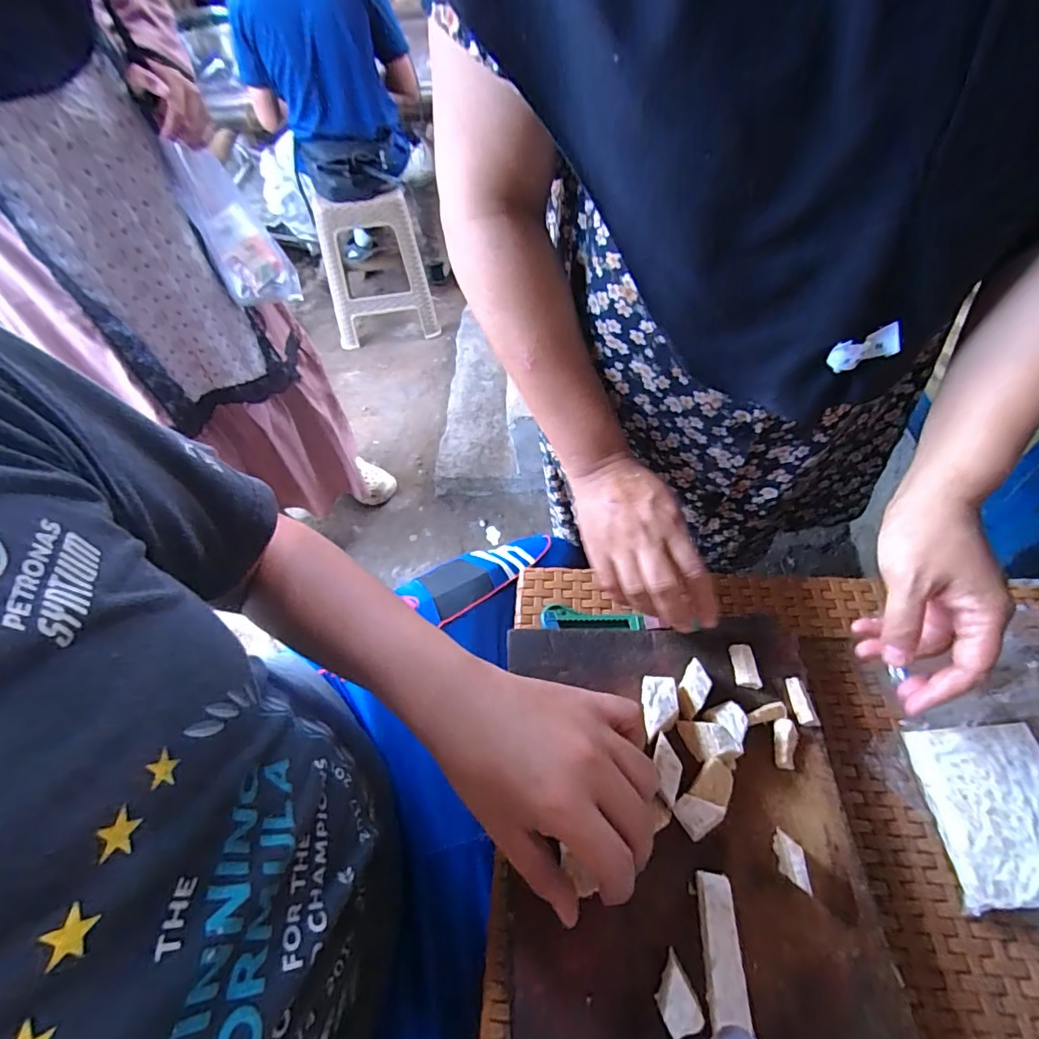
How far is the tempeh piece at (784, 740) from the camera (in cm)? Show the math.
Endpoints: (785, 717), (787, 770)
Physical size ~ 3.8 cm
Apparent size = sqrt((787 - 785)**2 + (770 - 717)**2) = 53 px
Focal length ~ 510 px
Depth = focal length * physical size / apparent size = 510 * 3.8 / 53 = 36.6 cm
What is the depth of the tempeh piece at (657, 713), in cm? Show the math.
Endpoints: (645, 677), (652, 741)
Physical size ~ 4.8 cm
Apparent size = sqrt((652 - 645)**2 + (741 - 677)**2) = 64 px
Depth = focal length * physical size / apparent size = 510 * 4.8 / 64 = 38.2 cm
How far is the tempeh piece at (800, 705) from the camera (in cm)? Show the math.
Endpoints: (791, 676), (810, 728)
Physical size ~ 4.1 cm
Apparent size = sqrt((810 - 791)**2 + (728 - 676)**2) = 55 px
Depth = focal length * physical size / apparent size = 510 * 4.1 / 55 = 38.0 cm
